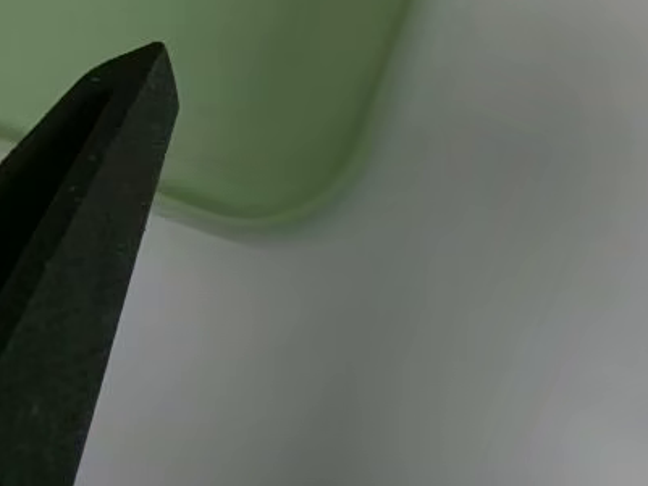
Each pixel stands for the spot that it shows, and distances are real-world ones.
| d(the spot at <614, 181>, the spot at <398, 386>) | 9 cm |
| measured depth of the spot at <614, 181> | 30 cm |
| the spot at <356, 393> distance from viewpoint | 30 cm |
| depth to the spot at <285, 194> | 31 cm |
